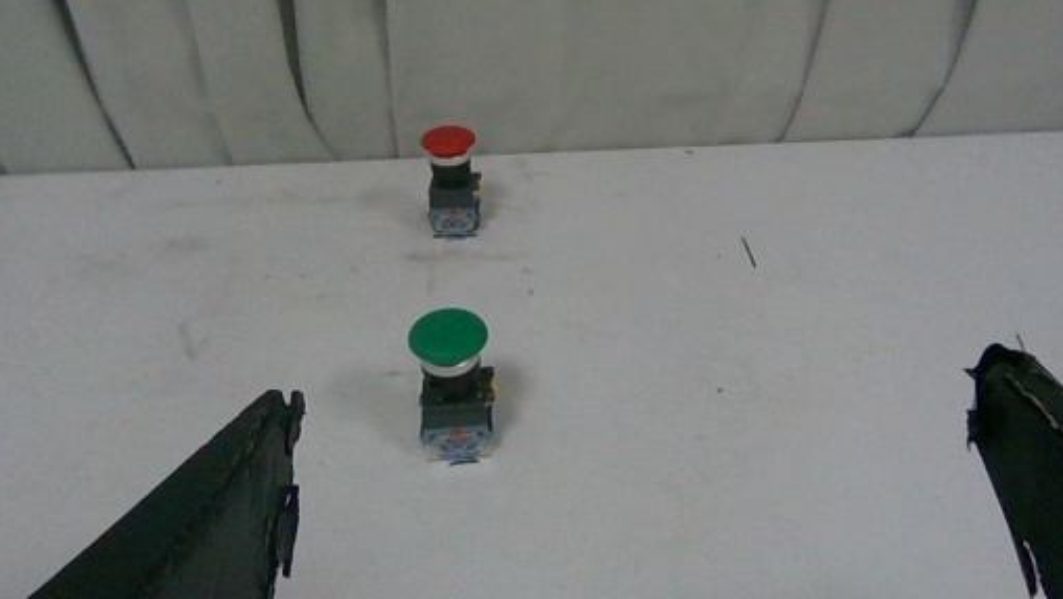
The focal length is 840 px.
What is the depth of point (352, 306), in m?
0.542
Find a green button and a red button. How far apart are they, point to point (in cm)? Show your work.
Green button: pixel (446, 338), depth ≈ 39.4 cm
Red button: pixel (446, 143), depth ≈ 57.7 cm
Difference in the image plane ≈ 10.8 cm
Depth difference = 57.7 − 39.4 = 18.3 cm
Straight-line distance = √(difference in the image plane² + depth difference²) = √(10.8² + 18.3²) = 21.2 cm
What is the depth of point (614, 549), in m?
0.383
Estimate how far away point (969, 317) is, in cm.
51.9
